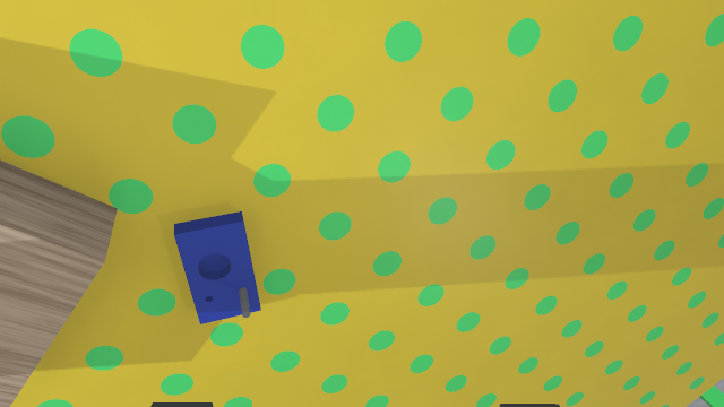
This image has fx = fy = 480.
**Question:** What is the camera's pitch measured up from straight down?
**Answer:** about 35 degrees

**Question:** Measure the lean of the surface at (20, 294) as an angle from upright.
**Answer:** about 90 degrees

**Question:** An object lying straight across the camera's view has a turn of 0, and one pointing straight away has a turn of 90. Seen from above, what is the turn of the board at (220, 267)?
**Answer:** about 88 degrees

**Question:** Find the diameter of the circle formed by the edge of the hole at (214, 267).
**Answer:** about 0.02 m

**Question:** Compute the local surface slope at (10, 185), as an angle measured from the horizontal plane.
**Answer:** about 90 degrees

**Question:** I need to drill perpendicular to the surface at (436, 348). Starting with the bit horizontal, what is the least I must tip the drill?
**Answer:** about 90 degrees

